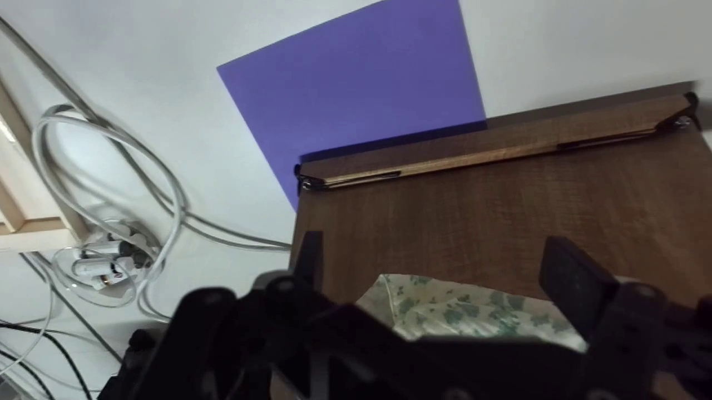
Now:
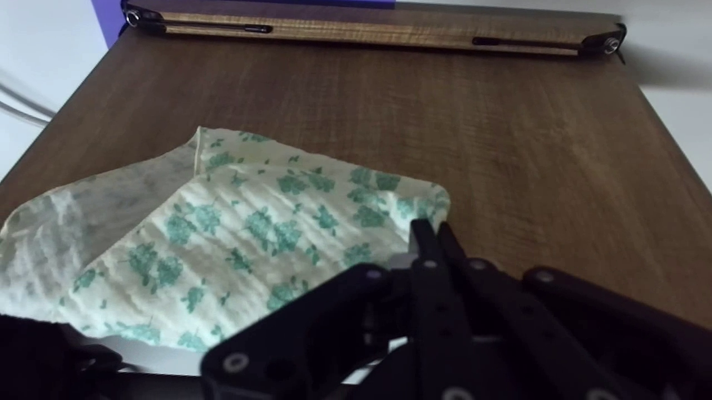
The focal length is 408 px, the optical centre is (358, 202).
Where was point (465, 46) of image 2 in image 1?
[551, 150]
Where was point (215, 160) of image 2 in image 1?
[403, 304]
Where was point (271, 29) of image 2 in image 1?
[400, 172]
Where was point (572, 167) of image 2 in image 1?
[657, 257]
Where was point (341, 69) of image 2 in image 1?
[457, 192]
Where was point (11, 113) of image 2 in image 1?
[233, 244]
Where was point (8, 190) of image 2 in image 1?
hidden
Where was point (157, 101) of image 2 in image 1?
[343, 249]
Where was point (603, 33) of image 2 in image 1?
[674, 113]
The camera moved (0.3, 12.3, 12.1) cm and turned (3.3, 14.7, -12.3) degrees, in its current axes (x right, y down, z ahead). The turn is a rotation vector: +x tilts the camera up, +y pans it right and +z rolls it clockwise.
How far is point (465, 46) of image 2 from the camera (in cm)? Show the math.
Match in image 1: (551, 150)
Lens distortion: small
With the camera's turn undone = (551, 150) rotated by (-3.3, -14.7, 12.3) degrees = (438, 205)
Disparity in y = 205 - 46 = 159 px
Pixels from centre = 205 - 202 = 3 px
Depth = (focal length * move down - pixels from centre * move ahead) / disparity = (408 * 12.3 - 3 * 12.1) / 159 = (5018.4 - 36.3) / 159 = 4982.1 / 159 = 31.3 cm
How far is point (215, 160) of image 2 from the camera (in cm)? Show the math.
Match in image 1: (403, 304)
Lens distortion: small
With the camera's turn undone = (403, 304) rotated by (-3.3, -14.7, 12.3) degrees = (272, 327)
Disparity in y = 327 - 160 = 167 px
Pixels from centre = 327 - 202 = 125 px
Depth = (focal length * move down - pixels from centre * move ahead) / disparity = (408 * 12.3 - 125 * 12.1) / 167 = (5018.4 - 1512.5) / 167 = 3505.9 / 167 = 21.0 cm
